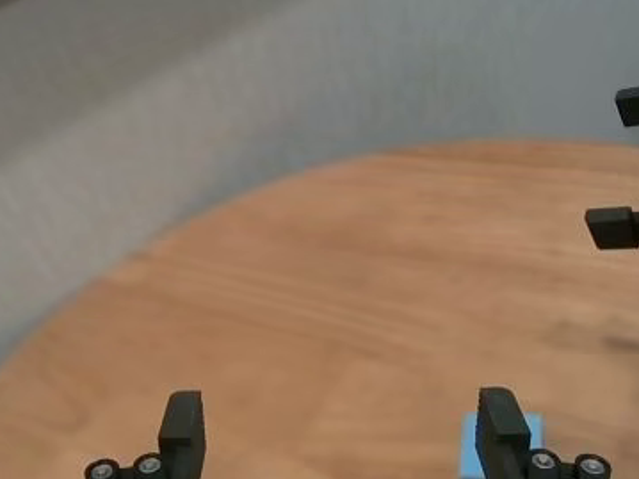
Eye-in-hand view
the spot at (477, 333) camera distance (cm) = 39.7
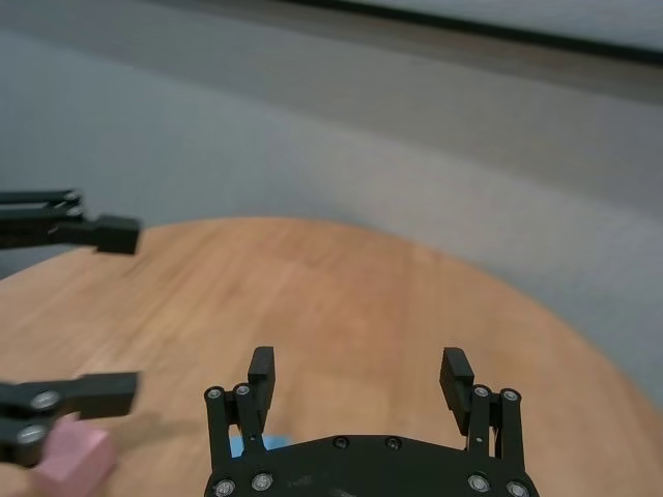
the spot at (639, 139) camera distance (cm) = 36.5
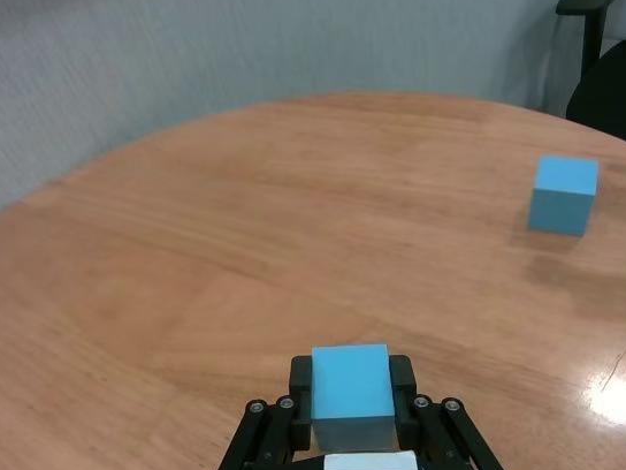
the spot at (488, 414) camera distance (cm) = 18.8
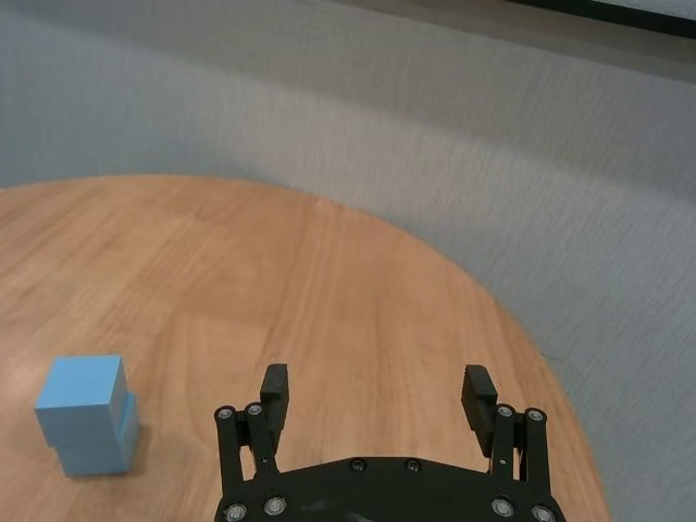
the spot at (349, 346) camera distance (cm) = 33.2
